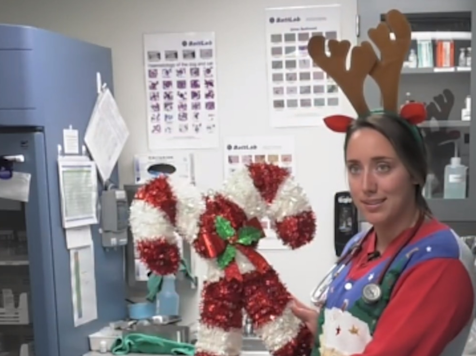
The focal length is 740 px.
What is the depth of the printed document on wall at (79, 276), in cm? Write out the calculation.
Edges: (77, 227), (86, 323)
True size ≈ 36.0 cm
Size in pixels = √((86 − 77)² + (323 − 227)²) = 96 px
Depth = focal length × true size / size in pixels = 740 × 36.0 / 96 = 277.5 cm
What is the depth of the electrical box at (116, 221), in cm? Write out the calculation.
Edges: (114, 187), (114, 247)
True size ≈ 23.5 cm
Size in pixels = 247 − 187 = 60 px
Depth = focal length × true size / size in pixels = 740 × 23.5 / 60 = 289.8 cm
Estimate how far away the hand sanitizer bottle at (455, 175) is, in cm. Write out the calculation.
Edges: (456, 156), (454, 199)
True size ≈ 15.5 cm
Size in pixels = √((456 − 454)² + (199 − 156)²) = 43 px
Depth = focal length × true size / size in pixels = 740 × 15.5 / 43 = 266.7 cm
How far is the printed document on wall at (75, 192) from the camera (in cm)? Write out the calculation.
Edges: (76, 155), (81, 226)
True size ≈ 25.9 cm
Size in pixels = √((81 − 76)² + (226 − 155)²) = 71 px
Depth = focal length × true size / size in pixels = 740 × 25.9 / 71 = 269.9 cm
